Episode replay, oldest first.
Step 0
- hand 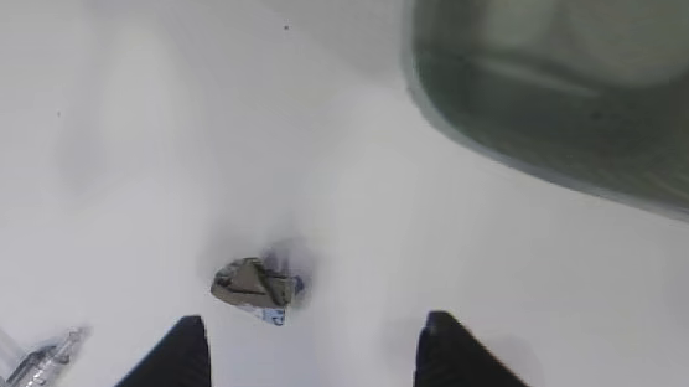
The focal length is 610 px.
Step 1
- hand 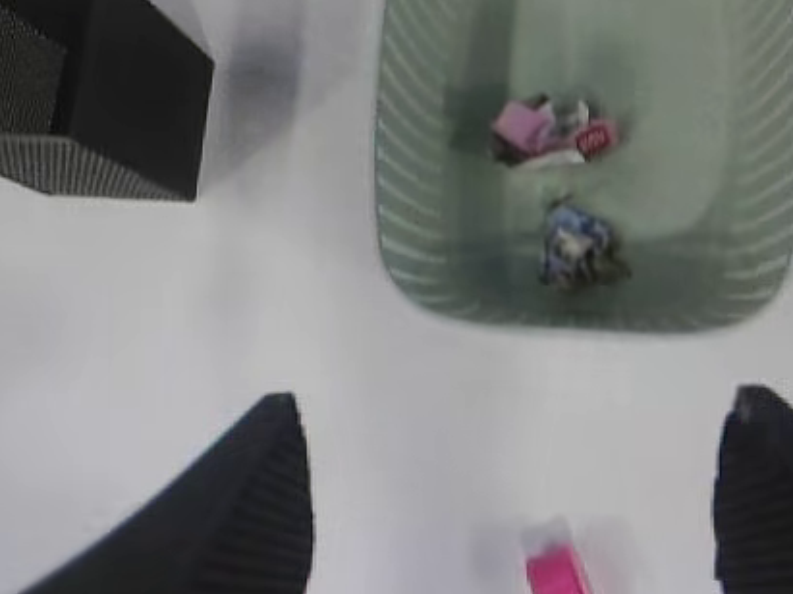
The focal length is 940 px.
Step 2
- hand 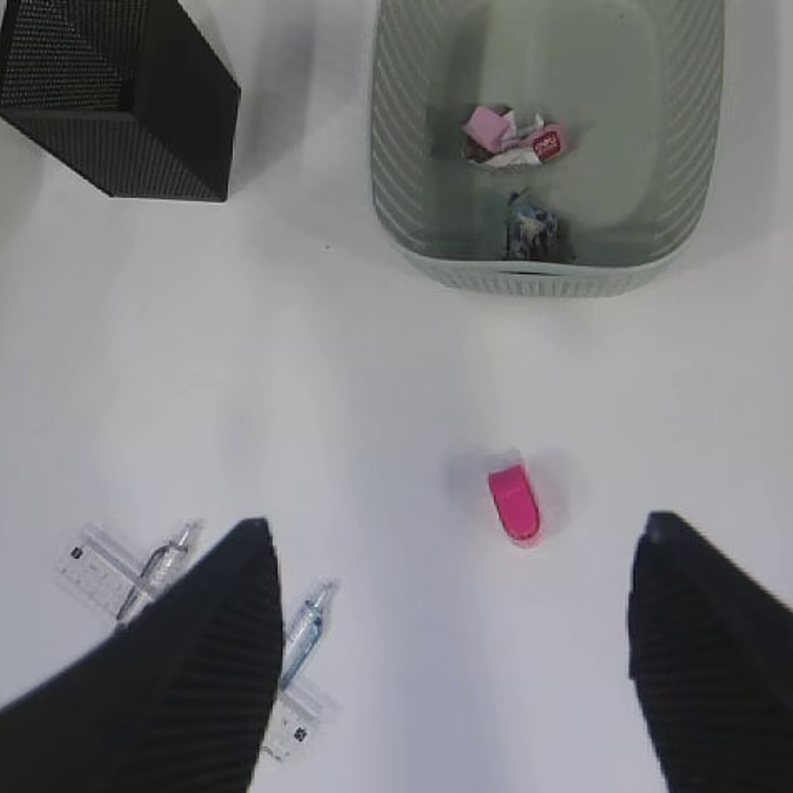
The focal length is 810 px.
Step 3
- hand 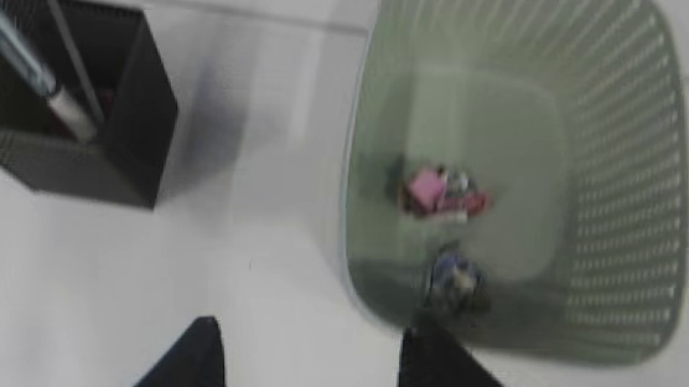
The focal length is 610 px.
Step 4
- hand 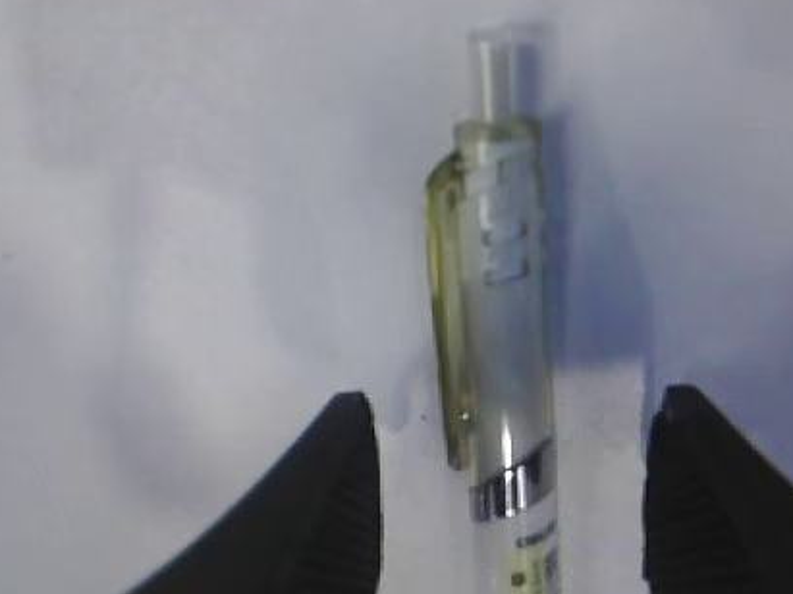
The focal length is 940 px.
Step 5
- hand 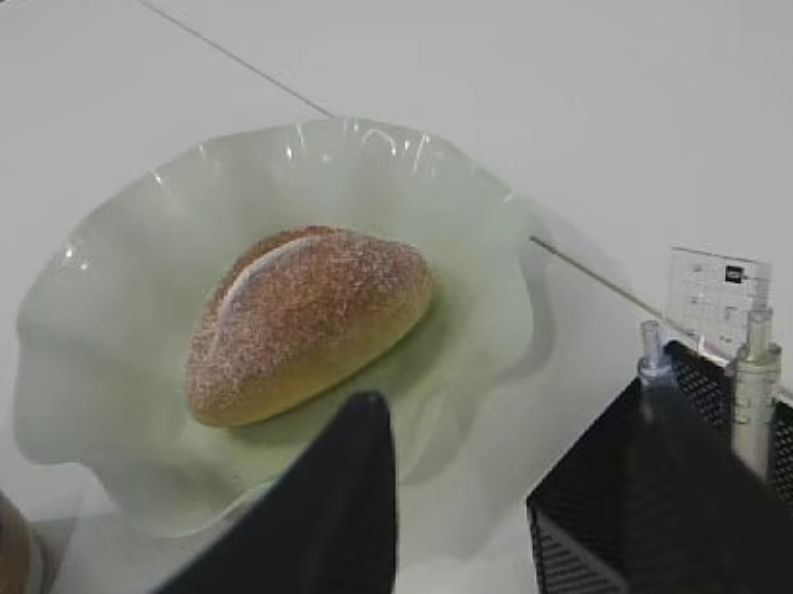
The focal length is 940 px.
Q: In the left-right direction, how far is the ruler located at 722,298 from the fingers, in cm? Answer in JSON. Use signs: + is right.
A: {"right_cm": 6.6}
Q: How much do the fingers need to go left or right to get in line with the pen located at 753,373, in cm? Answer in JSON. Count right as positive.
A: {"right_cm": 6.7}
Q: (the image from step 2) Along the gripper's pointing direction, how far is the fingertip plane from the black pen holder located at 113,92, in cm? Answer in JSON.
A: {"result_cm": 40.1}
